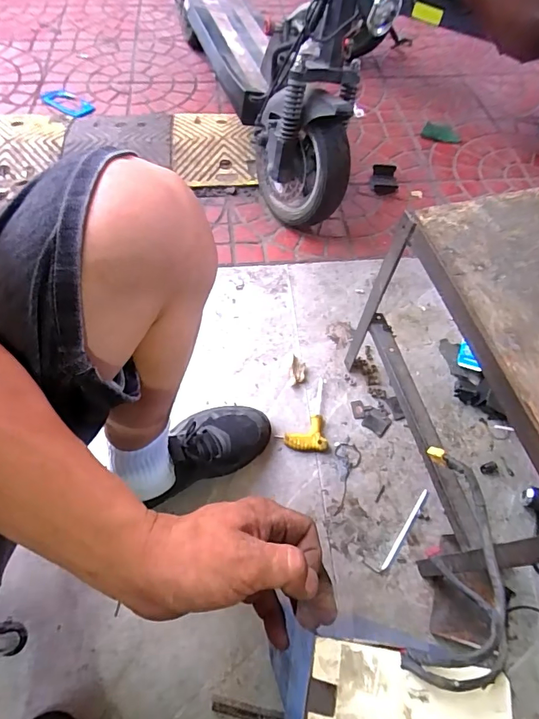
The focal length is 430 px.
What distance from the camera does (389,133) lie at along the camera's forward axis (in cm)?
116.4

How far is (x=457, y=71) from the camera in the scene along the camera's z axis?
1.401 m

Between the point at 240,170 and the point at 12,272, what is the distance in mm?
845

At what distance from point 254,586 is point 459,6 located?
1.371 meters

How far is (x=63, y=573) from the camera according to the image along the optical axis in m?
0.611

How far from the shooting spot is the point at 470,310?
416 mm

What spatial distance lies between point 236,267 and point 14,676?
0.722 m

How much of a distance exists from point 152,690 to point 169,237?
593mm

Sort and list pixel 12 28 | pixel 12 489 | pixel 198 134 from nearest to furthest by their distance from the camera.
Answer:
1. pixel 12 489
2. pixel 198 134
3. pixel 12 28

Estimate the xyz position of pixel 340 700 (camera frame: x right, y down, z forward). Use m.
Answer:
(0.044, 0.212, 0.270)

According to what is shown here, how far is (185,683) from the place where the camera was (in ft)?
1.884

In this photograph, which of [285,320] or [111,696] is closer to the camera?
[111,696]

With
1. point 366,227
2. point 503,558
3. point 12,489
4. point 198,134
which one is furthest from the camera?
point 198,134

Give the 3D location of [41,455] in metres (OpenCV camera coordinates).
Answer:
(-0.141, 0.059, 0.268)

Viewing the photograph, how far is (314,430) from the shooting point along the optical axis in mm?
715

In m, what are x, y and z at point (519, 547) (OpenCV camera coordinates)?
(0.236, 0.177, 0.409)

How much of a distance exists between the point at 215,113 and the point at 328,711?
126.3 centimetres

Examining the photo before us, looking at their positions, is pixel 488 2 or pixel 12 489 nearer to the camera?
pixel 12 489

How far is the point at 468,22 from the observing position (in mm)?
1074

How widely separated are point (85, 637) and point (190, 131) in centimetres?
106.0

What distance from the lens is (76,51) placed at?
1.330 m

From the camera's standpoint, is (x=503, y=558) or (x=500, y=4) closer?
(x=503, y=558)

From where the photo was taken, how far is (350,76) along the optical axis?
0.772m
